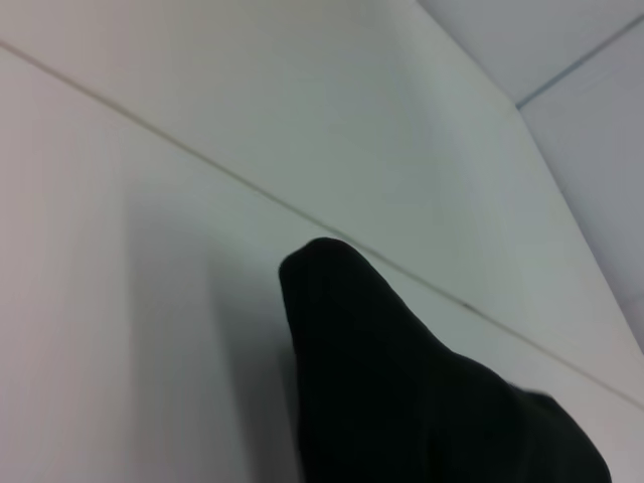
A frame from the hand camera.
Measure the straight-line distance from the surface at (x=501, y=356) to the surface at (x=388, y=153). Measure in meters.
Around 0.173 m, point to point.
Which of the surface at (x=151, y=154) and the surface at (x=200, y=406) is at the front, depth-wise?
The surface at (x=200, y=406) is closest.
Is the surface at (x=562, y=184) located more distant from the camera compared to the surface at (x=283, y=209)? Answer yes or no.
Yes.
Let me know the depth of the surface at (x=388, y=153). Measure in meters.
It's 0.479 m away.
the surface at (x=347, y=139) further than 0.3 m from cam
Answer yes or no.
Yes.
